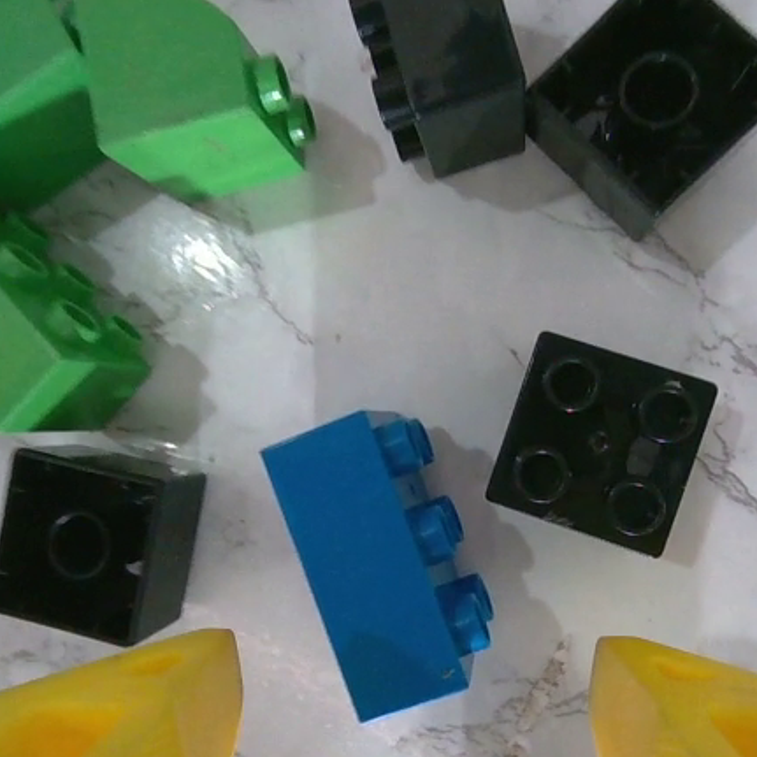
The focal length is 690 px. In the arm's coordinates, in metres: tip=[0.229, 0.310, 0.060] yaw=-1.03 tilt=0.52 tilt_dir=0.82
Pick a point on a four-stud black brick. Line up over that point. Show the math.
Four-stud black brick: pixel (603, 441)
Going straight down, the gripper lands at: (433, 636)
Offset right in the image ≈ 0.028 m
Offset up in the image ≈ 0.031 m
Image right, in the arm's axes = (cos(yaw), sin(yaw)) = (cos(-1.03), sin(-1.03)) = (0.515, -0.857)
Image up, in the arm's axes = (-sin(yaw), cos(yaw)) = (0.857, 0.515)
Move = offset right × image right + offset up × image up = 0.028 × (0.515, -0.857) + 0.031 × (0.857, 0.515) = (0.041, -0.008) m
Goal = tip + move = (0.229, 0.310) + (0.041, -0.008) = (0.270, 0.302) m
Distance to move = √(0.041² + (-0.008)²) = 0.042 m
Lined up before moving (within 0.02 m)? 0.042 ≥ 0.02, so no
